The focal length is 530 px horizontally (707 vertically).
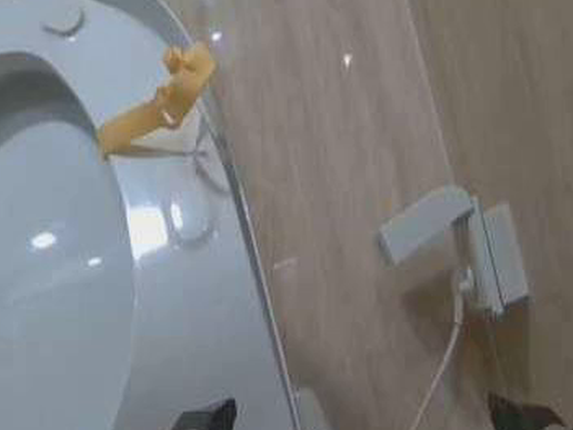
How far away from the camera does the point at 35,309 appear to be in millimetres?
471

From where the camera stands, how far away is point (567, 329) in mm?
505

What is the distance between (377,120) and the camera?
2.581ft

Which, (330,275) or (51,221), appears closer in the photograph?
(51,221)

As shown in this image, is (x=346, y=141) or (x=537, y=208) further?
(x=346, y=141)

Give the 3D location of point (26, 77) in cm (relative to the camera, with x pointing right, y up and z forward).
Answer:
(-23.5, 9.3, 51.6)

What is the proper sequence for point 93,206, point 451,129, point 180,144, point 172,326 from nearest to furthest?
point 172,326, point 180,144, point 93,206, point 451,129

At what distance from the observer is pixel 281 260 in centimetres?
76.2

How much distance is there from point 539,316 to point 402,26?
1.313 ft

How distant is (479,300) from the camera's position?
626 mm

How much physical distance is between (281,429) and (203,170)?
15.2 centimetres

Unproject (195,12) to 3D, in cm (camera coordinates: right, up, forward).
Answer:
(-13.4, 22.6, 82.8)

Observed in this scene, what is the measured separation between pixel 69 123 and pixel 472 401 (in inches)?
21.68

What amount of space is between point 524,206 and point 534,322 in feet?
0.34

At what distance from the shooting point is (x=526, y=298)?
1.922ft

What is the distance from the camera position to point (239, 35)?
820 millimetres

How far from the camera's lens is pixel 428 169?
30.19 inches

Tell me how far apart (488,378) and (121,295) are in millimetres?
493

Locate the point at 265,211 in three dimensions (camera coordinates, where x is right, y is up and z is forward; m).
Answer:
(-0.029, 0.003, 0.776)

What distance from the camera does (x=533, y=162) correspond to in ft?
1.71

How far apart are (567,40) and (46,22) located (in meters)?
0.46

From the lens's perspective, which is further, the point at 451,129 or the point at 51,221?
the point at 451,129

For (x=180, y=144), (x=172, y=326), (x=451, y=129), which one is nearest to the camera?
(x=172, y=326)
